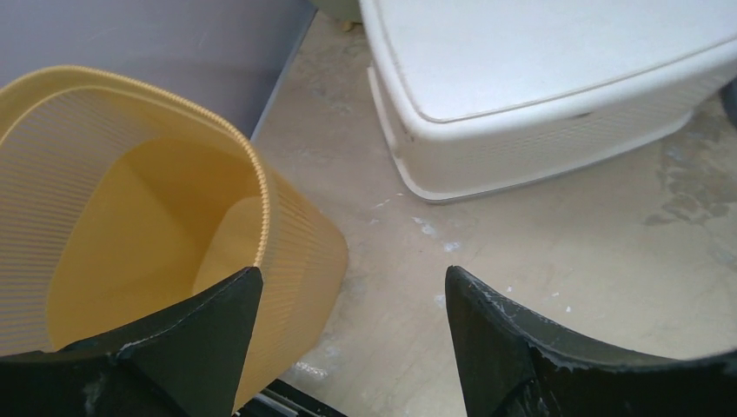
> Of the two, point (x=386, y=262) and point (x=153, y=122), which one is farther back? Tell me briefly.
Point (x=386, y=262) is the farther one.
> Tell me the distance from the viewpoint to point (x=431, y=314). (in inches) Tell me briefly.
18.6 in.
> Estimate how far from the lens point (x=43, y=303) is. (in inches) Tell me briefly.
Its depth is about 12.8 in.
